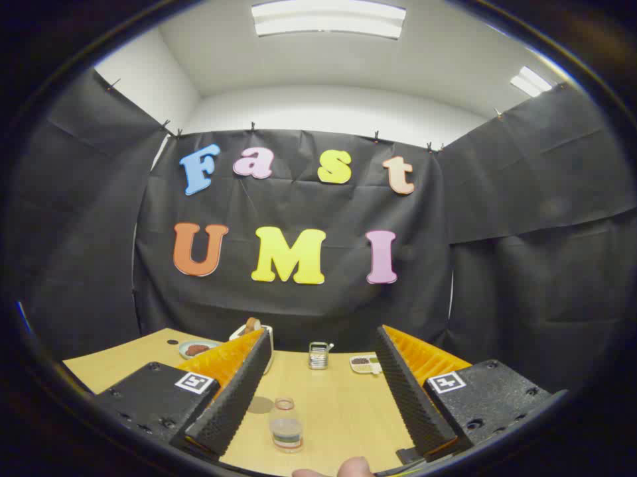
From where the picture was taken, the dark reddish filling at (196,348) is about 68.5cm away.
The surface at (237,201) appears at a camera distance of 110.7cm.
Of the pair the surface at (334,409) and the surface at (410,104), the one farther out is the surface at (410,104).
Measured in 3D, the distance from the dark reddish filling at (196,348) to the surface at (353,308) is 74.9cm.
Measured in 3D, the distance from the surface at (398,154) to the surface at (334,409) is 151.0cm.
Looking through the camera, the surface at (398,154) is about 124.4cm away.
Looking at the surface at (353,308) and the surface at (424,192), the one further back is the surface at (424,192).
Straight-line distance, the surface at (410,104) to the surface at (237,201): 180.9cm.
